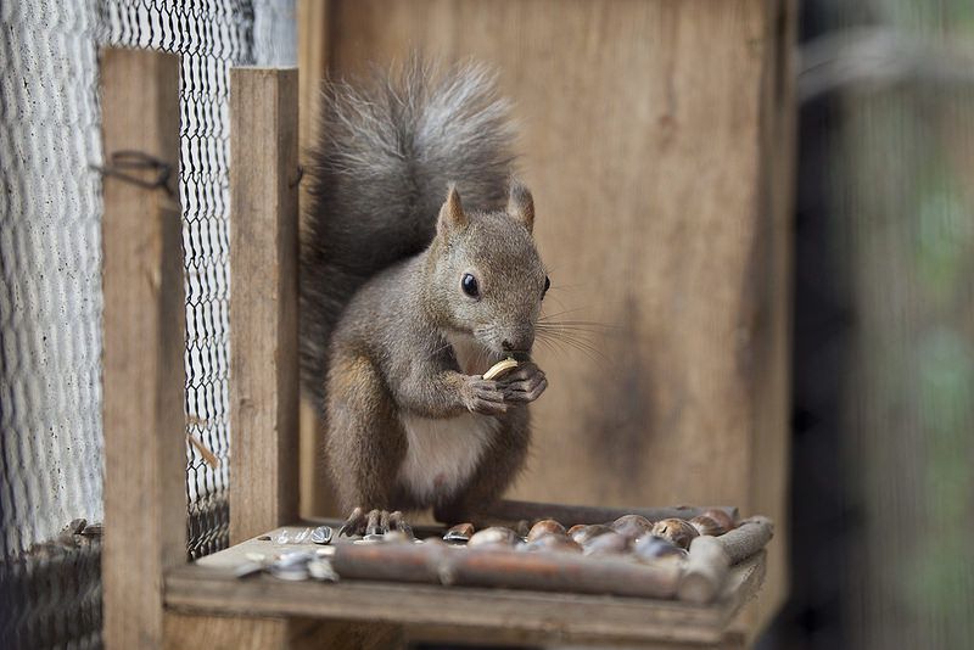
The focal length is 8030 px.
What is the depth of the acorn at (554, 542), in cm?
297.0
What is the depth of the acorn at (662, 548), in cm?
295.7
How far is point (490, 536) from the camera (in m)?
2.999
